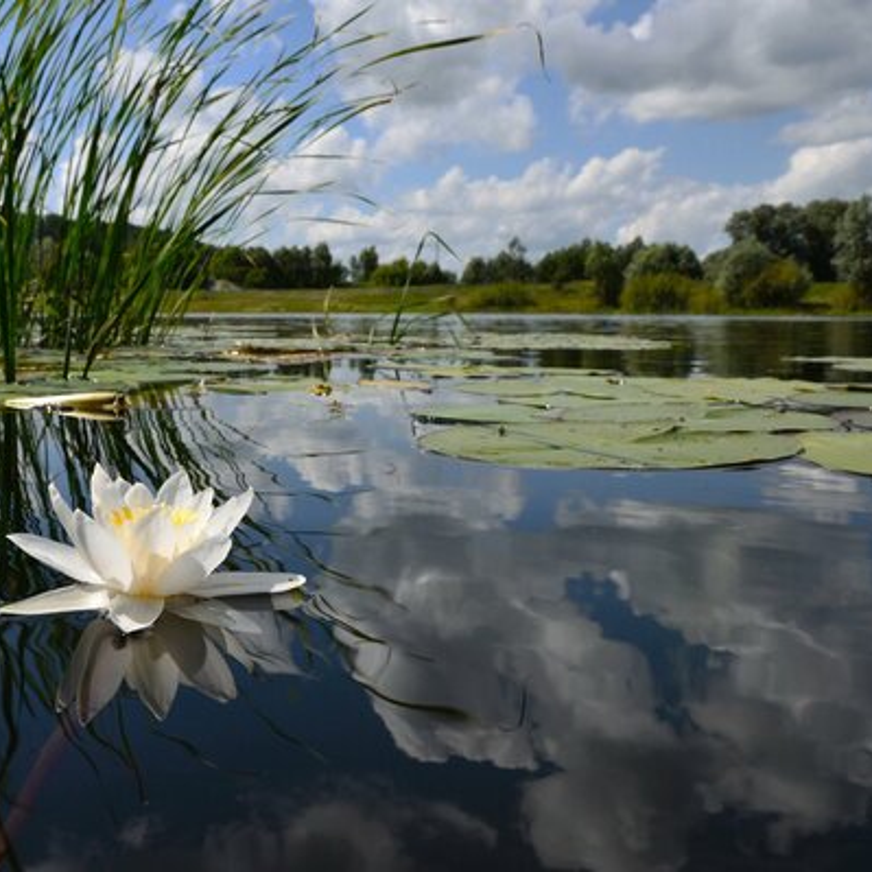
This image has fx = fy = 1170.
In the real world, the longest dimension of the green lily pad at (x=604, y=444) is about 25 centimetres.
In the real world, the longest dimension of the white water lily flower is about 11 centimetres.
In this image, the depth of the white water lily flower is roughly 45 centimetres.
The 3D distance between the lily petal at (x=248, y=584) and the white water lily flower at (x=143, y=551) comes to 5 centimetres.
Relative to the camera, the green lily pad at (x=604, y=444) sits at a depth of 78 centimetres.
